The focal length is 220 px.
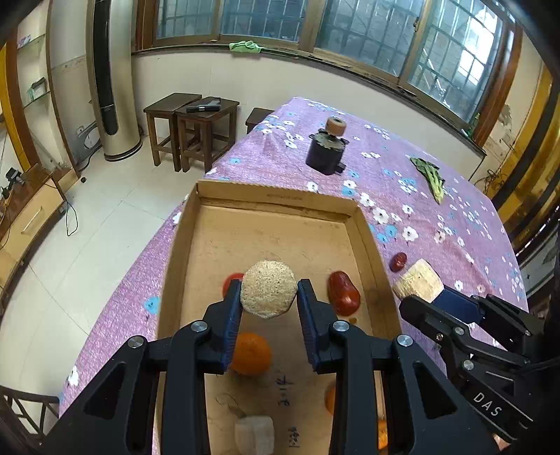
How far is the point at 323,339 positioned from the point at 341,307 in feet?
0.41

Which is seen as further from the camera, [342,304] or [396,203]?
[396,203]

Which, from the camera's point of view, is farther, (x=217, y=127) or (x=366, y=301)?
(x=217, y=127)

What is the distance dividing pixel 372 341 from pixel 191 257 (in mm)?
178

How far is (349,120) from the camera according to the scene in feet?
1.83

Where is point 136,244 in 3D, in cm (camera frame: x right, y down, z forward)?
(-72.0, 8.1, 101.3)

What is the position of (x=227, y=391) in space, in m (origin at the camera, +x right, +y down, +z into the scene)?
(-0.033, 0.129, 0.134)

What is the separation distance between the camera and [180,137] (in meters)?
1.21

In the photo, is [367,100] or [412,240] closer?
[412,240]

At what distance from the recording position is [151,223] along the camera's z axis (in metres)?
1.11

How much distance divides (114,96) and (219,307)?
175.2 centimetres

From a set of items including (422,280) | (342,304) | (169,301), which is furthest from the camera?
(342,304)

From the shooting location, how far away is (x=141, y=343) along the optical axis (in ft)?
0.21

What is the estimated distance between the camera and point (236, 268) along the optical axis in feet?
0.68

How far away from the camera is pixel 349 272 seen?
0.23 m

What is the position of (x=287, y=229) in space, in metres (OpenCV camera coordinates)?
(0.021, 0.000, 0.252)

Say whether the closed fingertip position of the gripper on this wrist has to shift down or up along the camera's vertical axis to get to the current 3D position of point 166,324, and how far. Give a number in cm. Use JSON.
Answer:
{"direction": "down", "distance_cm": 3.6}

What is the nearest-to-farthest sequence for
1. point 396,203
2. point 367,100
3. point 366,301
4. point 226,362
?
point 226,362
point 366,301
point 396,203
point 367,100

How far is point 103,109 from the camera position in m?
1.04

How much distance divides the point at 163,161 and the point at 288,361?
166.7cm

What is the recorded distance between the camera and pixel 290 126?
1.412ft

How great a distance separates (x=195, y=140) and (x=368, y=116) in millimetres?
1207

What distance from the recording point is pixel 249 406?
129 mm

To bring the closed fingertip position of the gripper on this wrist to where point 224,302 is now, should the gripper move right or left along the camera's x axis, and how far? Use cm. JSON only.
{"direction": "left", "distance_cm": 2.1}

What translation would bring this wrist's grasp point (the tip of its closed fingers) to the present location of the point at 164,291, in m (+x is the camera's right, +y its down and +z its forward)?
(-0.078, 0.011, 0.014)

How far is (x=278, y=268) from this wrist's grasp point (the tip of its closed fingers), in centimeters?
2.4

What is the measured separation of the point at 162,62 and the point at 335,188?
168.3 cm
